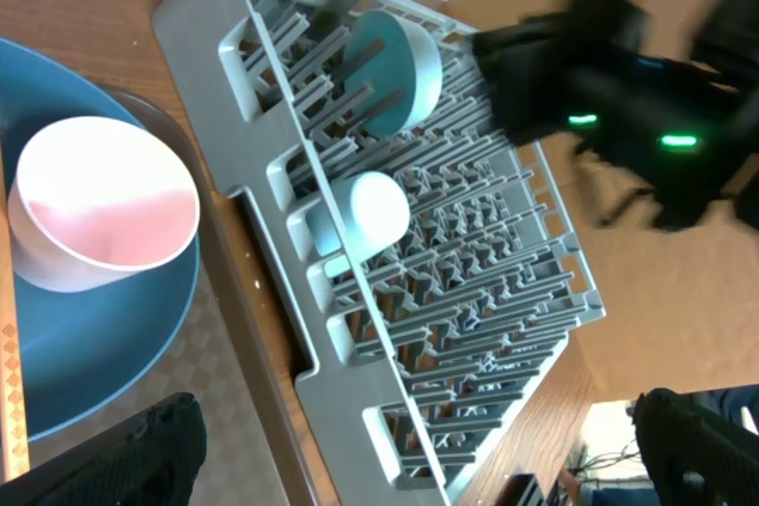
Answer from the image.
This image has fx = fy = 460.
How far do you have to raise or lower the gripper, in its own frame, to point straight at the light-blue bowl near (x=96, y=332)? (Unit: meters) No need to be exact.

down by 0.08 m

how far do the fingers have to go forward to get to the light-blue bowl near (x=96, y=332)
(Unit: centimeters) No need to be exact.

14 cm

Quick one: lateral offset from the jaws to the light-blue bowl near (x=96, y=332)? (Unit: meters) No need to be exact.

left by 0.18 m

